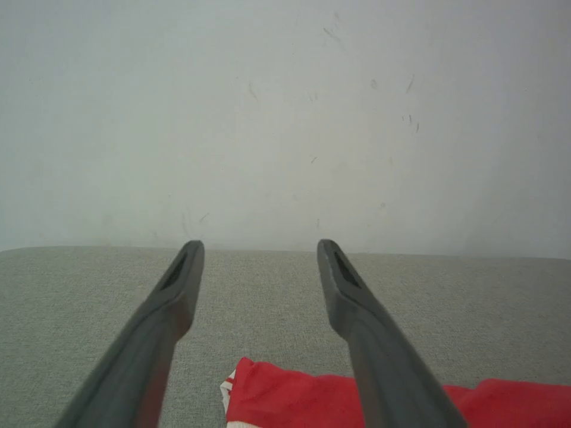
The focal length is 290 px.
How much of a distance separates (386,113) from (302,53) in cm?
17.7

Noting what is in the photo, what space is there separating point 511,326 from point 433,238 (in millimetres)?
340

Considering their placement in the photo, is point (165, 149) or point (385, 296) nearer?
point (385, 296)

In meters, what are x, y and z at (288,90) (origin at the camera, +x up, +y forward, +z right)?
(0.201, 0.472, 0.003)

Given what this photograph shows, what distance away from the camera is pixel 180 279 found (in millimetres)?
80

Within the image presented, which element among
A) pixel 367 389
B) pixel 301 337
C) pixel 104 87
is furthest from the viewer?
pixel 104 87

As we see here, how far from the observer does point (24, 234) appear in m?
0.53

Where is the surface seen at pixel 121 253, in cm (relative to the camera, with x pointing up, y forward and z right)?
(-5.7, 40.5, -23.4)

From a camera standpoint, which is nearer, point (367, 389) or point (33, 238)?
point (367, 389)

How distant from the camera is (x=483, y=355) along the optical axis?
278 millimetres

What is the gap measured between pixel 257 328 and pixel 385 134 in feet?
1.32

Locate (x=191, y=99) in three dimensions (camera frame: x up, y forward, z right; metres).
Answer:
(0.185, 0.460, -0.154)

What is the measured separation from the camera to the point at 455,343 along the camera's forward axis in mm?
289

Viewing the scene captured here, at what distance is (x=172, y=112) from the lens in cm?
46.6

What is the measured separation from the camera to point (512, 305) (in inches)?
13.77

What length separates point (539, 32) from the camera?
0.47 meters

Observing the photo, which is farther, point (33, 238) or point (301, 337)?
point (33, 238)

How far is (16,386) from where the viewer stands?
8.28 inches

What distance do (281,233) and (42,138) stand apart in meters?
0.46

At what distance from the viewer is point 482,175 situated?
585 millimetres

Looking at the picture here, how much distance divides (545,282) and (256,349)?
0.41m

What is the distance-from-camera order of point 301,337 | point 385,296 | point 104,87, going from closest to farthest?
1. point 301,337
2. point 385,296
3. point 104,87

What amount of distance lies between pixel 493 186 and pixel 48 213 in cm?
87.1
